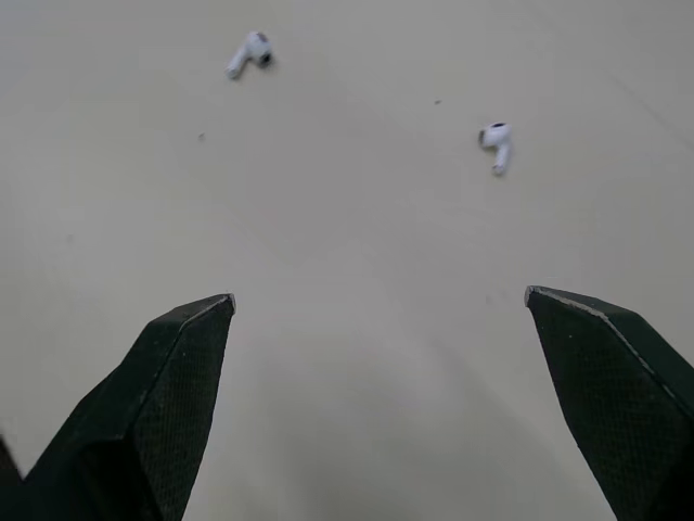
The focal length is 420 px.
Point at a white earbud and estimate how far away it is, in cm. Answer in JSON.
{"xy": [256, 49], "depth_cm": 23.7}
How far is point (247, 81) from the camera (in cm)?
24.0
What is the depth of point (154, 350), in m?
0.068
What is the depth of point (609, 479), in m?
0.071
